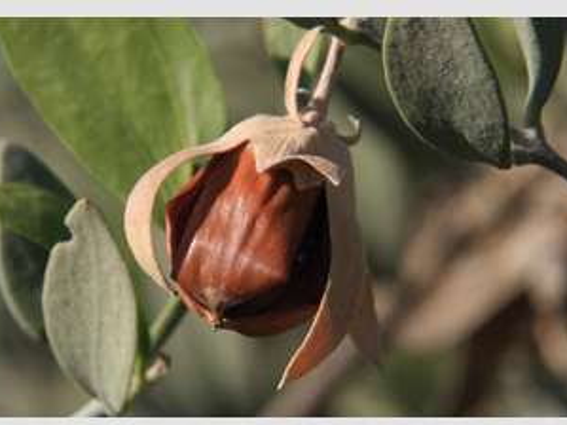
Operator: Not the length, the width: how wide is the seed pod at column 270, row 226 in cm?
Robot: 1.8 cm.
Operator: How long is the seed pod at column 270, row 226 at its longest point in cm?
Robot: 2.7 cm.
